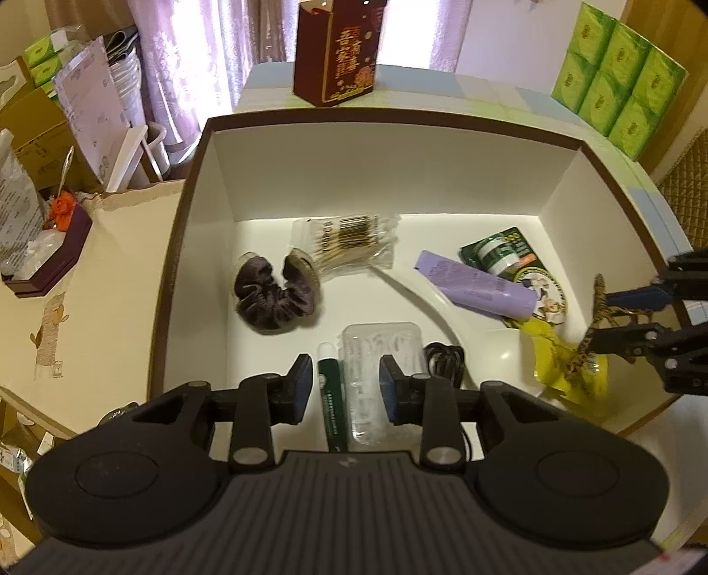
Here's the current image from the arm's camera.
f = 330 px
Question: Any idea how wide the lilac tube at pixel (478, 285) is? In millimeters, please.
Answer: 35

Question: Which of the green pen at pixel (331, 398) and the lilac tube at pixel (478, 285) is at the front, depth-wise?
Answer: green pen

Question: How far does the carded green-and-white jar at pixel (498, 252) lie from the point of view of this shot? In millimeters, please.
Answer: 271

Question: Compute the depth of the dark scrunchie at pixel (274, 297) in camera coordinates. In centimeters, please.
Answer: 23.1

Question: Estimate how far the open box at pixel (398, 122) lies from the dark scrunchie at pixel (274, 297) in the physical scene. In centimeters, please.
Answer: 16.0

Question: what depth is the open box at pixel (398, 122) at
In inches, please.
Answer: 9.0

